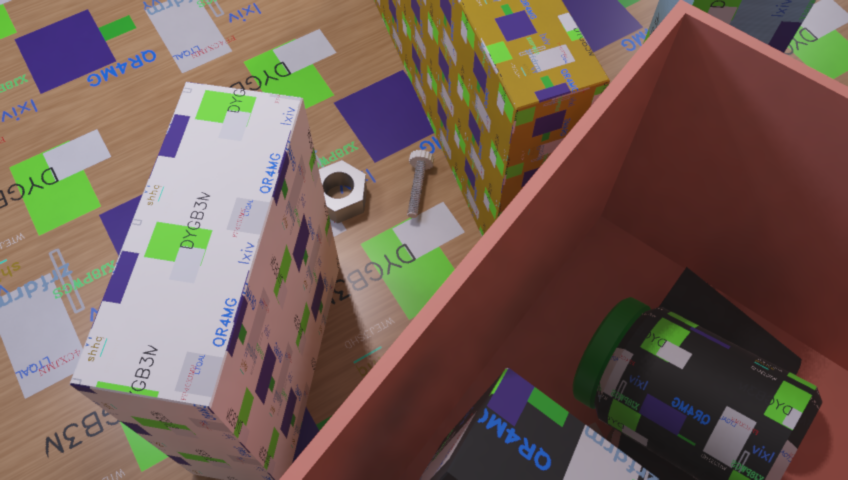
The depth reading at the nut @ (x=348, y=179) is 0.60 m.
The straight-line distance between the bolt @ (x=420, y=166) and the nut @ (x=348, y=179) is 0.06 m.
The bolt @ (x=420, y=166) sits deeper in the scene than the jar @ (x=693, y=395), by 0.20 m.
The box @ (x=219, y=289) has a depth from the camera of 0.35 m.
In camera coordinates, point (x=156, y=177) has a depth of 0.38 m.
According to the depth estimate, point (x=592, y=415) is 0.53 m from the camera.
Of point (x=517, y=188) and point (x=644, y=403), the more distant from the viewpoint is point (x=517, y=188).
